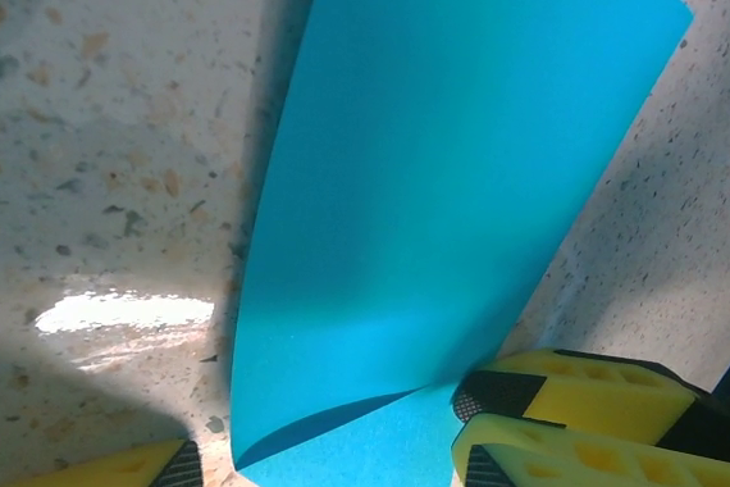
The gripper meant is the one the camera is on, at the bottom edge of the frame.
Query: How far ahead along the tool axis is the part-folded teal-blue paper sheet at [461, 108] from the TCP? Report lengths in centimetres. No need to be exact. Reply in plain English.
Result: About 3 cm along the axis.
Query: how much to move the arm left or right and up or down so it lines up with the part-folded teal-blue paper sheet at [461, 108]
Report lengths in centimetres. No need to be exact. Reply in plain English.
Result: You'd go 2 cm right and 6 cm up.
